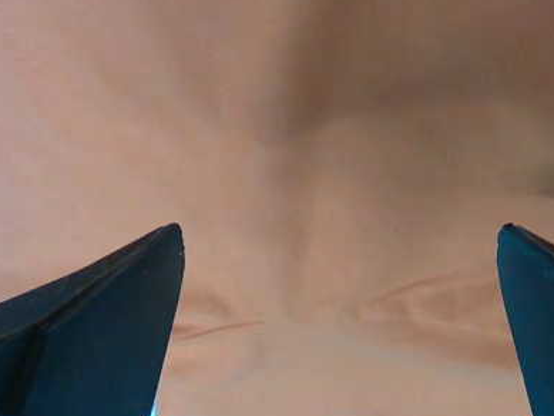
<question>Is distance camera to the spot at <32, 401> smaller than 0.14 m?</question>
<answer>yes</answer>
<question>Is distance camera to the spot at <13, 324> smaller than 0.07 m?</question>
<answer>no</answer>
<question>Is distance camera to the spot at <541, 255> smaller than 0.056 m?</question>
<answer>no</answer>
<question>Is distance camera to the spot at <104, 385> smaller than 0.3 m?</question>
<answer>yes</answer>
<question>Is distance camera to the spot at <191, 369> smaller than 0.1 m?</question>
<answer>no</answer>
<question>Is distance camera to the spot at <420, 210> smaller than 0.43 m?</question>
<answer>yes</answer>
